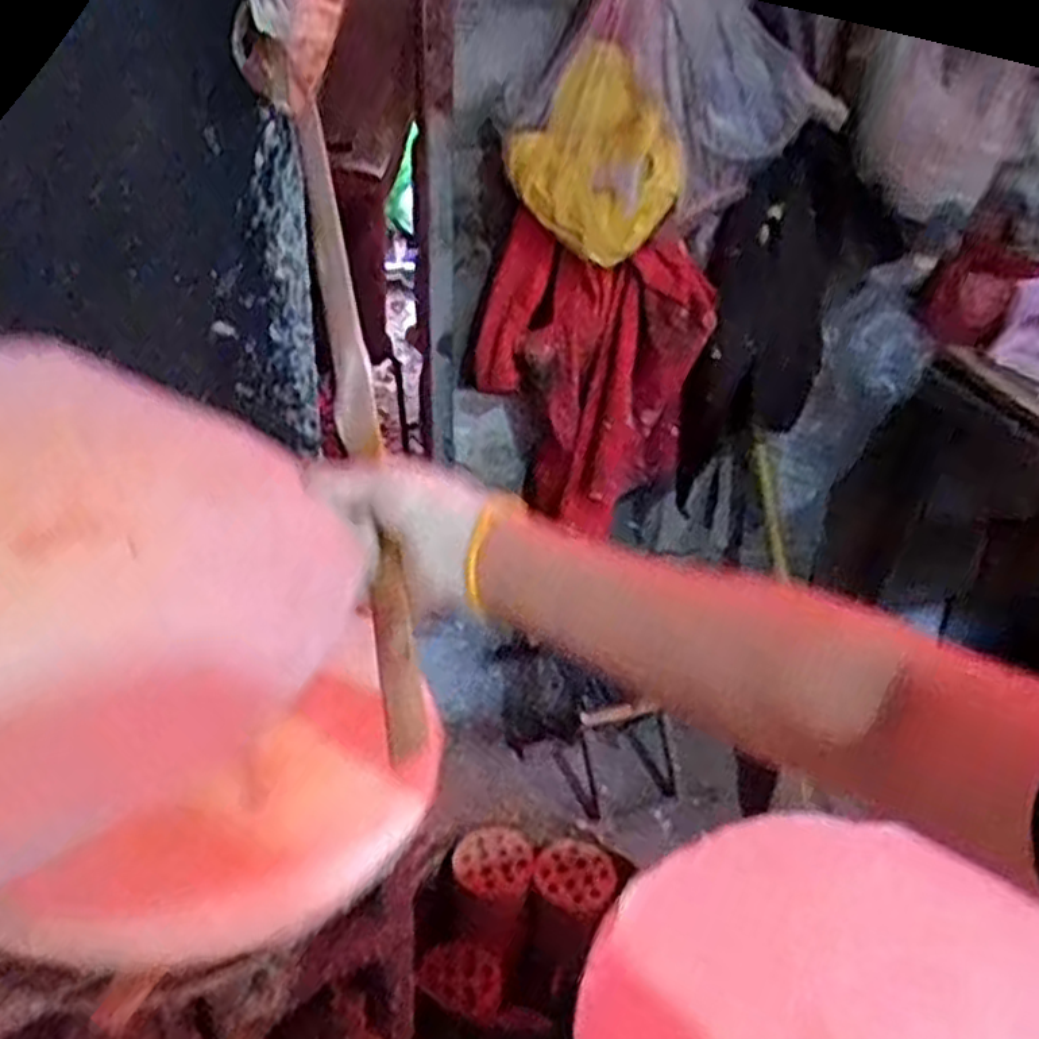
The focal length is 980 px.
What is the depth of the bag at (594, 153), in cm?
139.0
